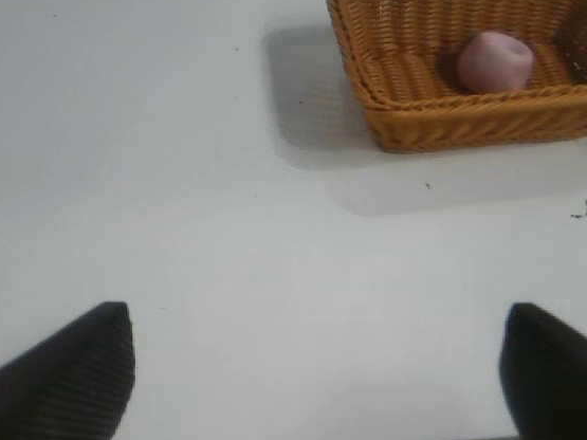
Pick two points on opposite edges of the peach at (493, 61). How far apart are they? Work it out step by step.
Physical size ≈ 6.3 cm
Endpoints: (457, 61), (534, 61)
Size in the image = 534 − 457 = 77 px
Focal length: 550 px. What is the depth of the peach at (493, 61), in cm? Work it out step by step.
Depth = focal length × physical size ÷ size in the image = 550 × 6.3 ÷ 77 = 45.0 cm
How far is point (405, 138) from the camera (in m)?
0.405
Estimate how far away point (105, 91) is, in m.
0.472
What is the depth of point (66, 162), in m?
0.427
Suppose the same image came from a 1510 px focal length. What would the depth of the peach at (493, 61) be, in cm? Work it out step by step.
Depth = focal length × physical size ÷ size in the image = 1510 × 6.3 ÷ 77 = 123.5 cm
